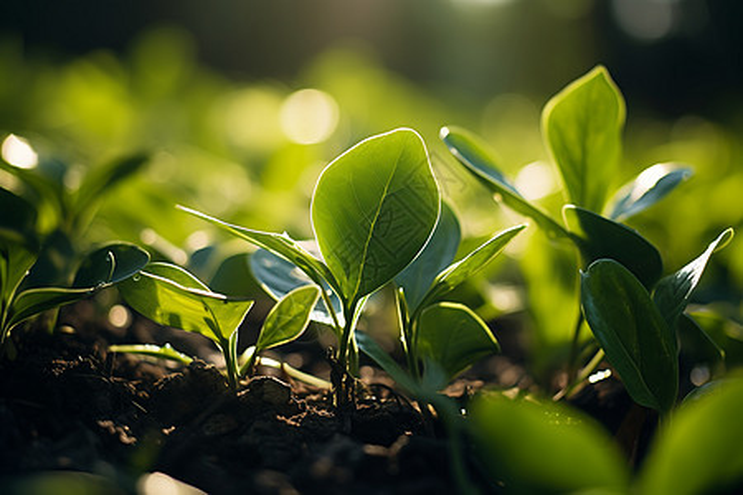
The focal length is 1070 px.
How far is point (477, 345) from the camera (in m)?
0.310
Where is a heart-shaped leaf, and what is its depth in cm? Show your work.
Pixel: (375, 210)
Opposite edges: (344, 299), (403, 129)
Size in the image = sqrt((403 - 344)^2 + (299 - 129)^2) = 180 px
Physical size: about 4.7 cm
Distance from the camera = focal length * physical size / size in the image = 1070 * 4.7 / 180 = 27.9 cm
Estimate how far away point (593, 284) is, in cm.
28.1
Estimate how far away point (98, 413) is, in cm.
28.9
